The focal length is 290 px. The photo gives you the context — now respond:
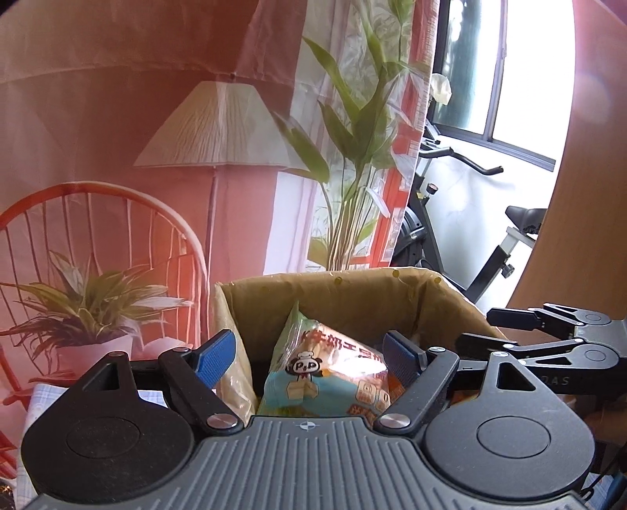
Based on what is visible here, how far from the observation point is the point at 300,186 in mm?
488

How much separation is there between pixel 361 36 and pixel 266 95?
22.9 cm

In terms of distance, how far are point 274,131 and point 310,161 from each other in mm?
92

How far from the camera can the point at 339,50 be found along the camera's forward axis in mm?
392

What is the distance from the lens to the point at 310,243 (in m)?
0.567

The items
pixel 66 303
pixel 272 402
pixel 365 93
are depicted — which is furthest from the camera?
pixel 365 93

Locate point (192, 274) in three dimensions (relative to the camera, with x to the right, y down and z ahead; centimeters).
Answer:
(-18.2, 1.4, 43.8)

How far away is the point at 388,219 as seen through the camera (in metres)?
0.685

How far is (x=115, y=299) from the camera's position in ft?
1.202

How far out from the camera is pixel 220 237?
439mm

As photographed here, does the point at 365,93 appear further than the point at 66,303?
Yes

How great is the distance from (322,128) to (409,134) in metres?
0.256

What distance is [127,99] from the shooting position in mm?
259

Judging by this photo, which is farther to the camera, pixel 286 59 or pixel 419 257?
pixel 419 257

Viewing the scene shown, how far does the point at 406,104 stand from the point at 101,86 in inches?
22.45

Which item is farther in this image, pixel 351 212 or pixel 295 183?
pixel 351 212

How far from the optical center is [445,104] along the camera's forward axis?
1446 millimetres

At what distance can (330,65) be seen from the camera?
15.70 inches

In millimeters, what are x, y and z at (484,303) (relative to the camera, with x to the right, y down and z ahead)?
(724, 157, 1046)

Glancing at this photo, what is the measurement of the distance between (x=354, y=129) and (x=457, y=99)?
147.8cm

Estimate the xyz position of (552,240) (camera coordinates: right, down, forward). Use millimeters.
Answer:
(526, -53, 466)

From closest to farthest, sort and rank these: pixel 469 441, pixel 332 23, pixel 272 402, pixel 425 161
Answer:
pixel 469 441 → pixel 272 402 → pixel 332 23 → pixel 425 161

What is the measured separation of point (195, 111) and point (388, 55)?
0.393 meters
